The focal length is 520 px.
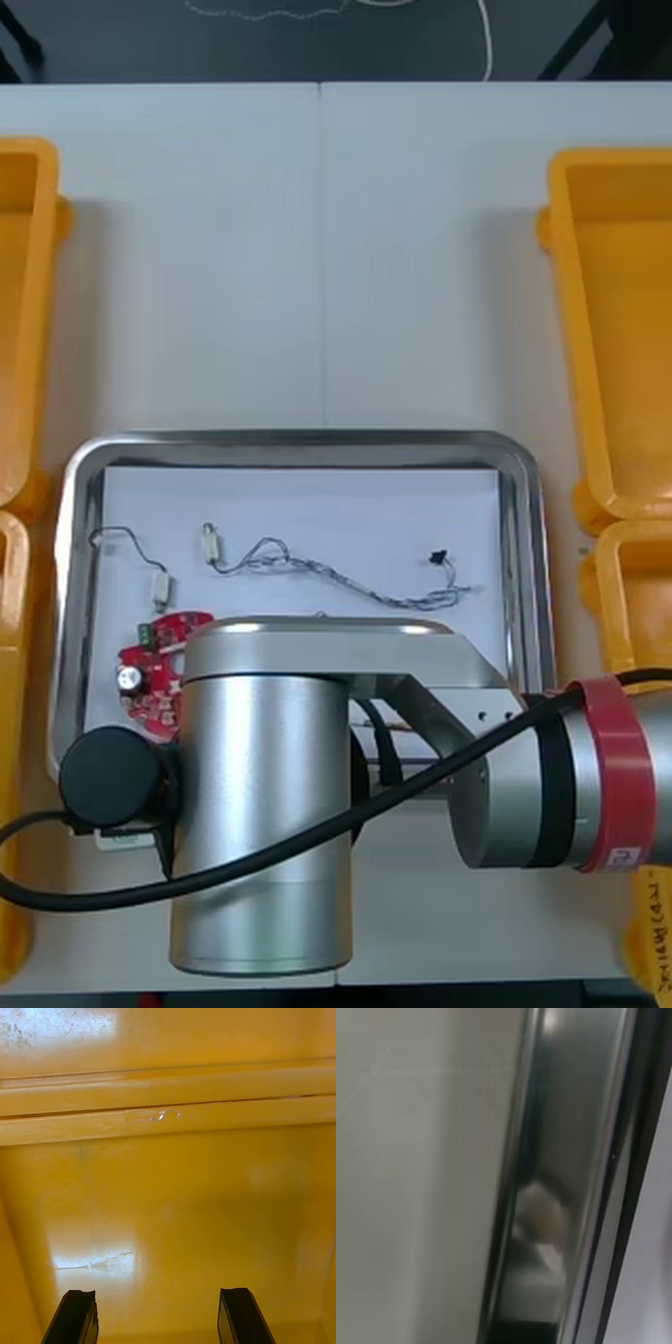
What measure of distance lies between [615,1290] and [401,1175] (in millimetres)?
44

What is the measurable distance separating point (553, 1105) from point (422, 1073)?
0.032 m

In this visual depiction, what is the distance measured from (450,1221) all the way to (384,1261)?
0.049ft

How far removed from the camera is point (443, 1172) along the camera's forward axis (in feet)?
0.306

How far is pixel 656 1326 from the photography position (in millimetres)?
99

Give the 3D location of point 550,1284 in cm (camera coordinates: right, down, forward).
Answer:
(0.6, 1.5, 7.1)

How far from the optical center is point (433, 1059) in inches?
3.52

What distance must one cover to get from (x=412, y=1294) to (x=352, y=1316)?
13mm

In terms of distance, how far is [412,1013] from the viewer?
8.8 centimetres

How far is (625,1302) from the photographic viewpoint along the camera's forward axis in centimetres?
9.8

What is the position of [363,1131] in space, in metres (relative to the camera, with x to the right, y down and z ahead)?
(-0.025, -0.008, 0.091)

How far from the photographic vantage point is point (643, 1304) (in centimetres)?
9.8

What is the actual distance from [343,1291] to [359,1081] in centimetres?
4.0

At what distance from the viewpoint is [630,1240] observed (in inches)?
3.76

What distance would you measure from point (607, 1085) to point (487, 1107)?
3.0 cm

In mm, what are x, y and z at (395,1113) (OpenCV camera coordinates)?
(-19, -11, 91)

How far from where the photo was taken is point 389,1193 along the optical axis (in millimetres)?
94

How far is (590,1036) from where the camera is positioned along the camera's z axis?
6.5 cm
